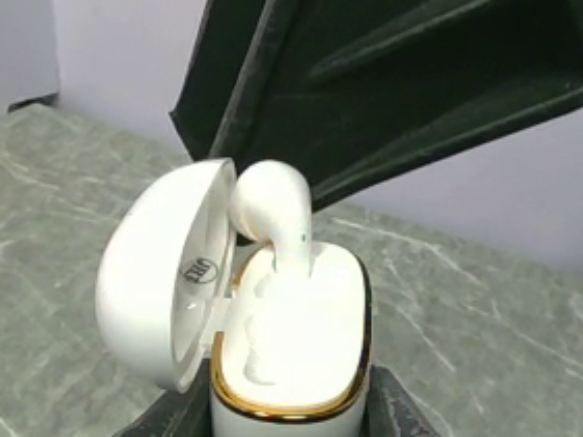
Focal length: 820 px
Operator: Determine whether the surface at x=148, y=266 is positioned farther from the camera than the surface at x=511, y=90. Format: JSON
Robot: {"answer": false}
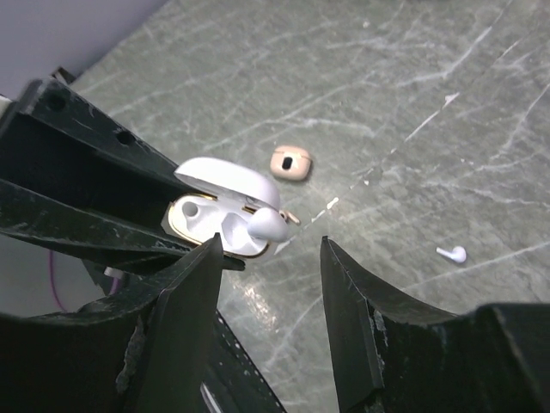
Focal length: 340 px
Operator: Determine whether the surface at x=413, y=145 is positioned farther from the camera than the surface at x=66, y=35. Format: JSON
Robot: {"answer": false}
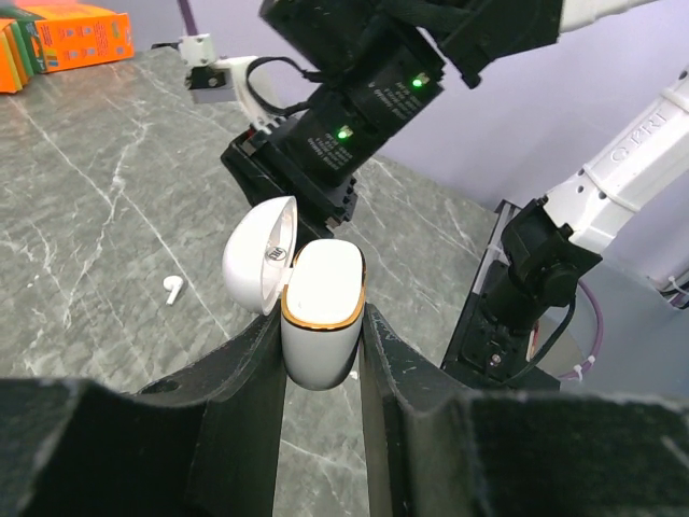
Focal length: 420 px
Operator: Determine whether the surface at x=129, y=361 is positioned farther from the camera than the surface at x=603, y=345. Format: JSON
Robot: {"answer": false}
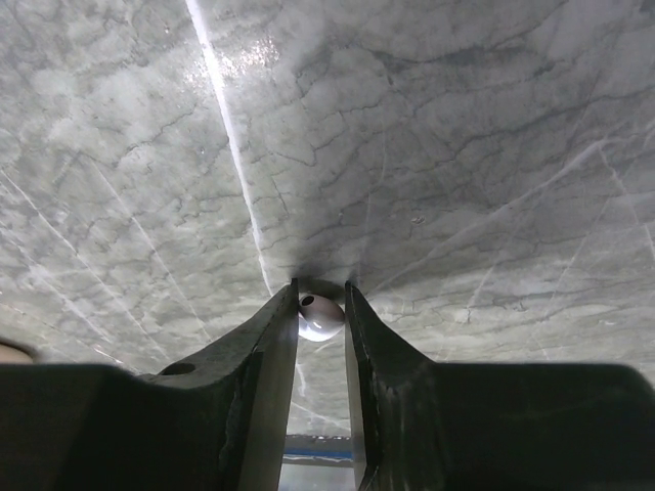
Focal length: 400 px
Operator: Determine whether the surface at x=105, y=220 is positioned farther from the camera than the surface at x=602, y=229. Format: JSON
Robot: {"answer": true}
